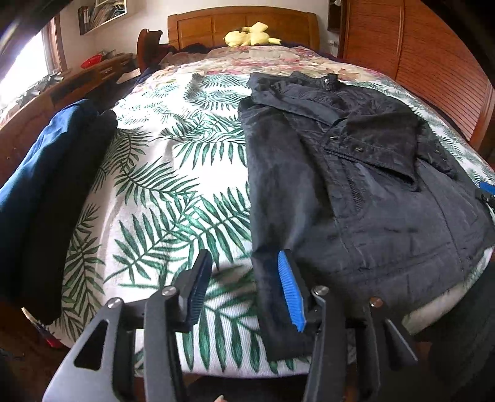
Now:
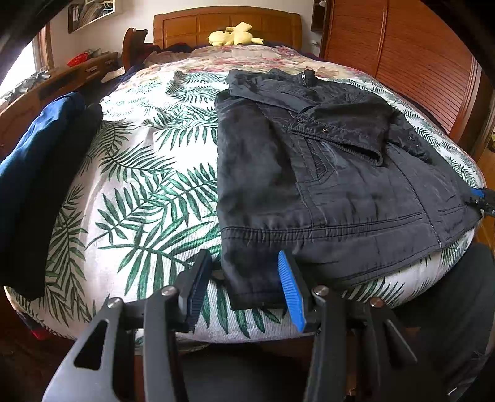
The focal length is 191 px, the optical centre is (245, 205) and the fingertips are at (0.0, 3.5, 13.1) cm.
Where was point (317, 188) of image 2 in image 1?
[357, 225]
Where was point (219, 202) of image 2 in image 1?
[252, 240]
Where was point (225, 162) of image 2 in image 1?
[257, 190]
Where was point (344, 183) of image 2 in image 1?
[382, 218]
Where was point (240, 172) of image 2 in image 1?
[273, 202]
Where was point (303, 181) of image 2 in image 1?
[342, 215]
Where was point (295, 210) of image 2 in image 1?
[335, 254]
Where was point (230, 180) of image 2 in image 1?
[262, 212]
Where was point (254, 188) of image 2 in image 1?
[289, 223]
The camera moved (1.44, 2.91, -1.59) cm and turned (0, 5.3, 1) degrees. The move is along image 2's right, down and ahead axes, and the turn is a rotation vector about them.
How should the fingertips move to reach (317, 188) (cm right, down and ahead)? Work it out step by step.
Match in image 1: (357, 225)
Lens distortion: too large to triangulate
Depth by eye ≈ 15.5 cm
Right of the camera ≈ 6.2 cm
Down from the camera ≈ -1.4 cm
From the fingertips = (right, down, depth) - fingertips = (6.2, -1.4, 15.5) - (0.0, 3.5, 13.1) = (6.2, -4.9, 2.4) cm
Between the fingers? no
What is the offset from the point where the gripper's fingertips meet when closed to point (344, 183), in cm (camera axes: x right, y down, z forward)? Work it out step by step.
Match in image 1: (382, 218)
Lens distortion: too large to triangulate
Depth by eye ≈ 16.0 cm
Right of the camera ≈ 9.2 cm
Down from the camera ≈ -2.0 cm
From the fingertips = (right, down, depth) - fingertips = (9.2, -2.0, 16.0) - (0.0, 3.5, 13.1) = (9.2, -5.5, 2.9) cm
Between the fingers? no
